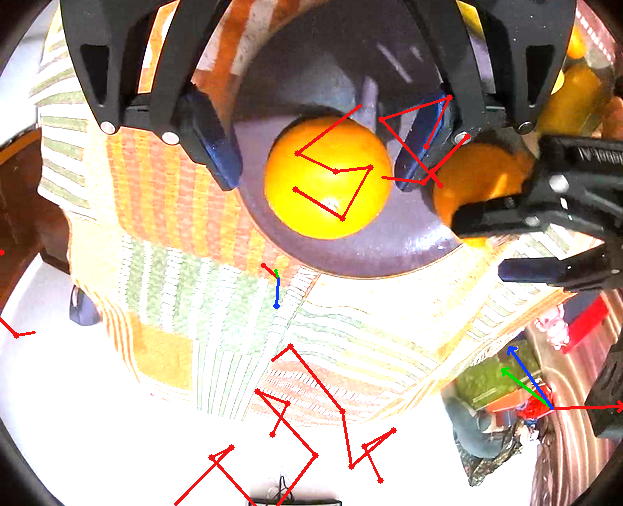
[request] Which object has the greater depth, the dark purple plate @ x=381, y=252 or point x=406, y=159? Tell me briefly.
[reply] The dark purple plate @ x=381, y=252, it's more distant.
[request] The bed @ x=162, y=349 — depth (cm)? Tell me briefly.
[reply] It's 26.8 cm away.
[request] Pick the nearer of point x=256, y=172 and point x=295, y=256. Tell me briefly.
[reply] Going with point x=256, y=172.
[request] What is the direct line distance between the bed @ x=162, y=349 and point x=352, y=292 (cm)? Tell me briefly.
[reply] 27.7 cm
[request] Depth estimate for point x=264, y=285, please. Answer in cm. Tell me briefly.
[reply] Its depth is about 23.4 cm.
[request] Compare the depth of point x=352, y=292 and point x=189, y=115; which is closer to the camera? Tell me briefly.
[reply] Point x=189, y=115, I think.
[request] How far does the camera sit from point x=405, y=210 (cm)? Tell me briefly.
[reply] That's 15.6 cm.
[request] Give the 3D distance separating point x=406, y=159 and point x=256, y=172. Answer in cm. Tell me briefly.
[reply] Around 7.9 cm.
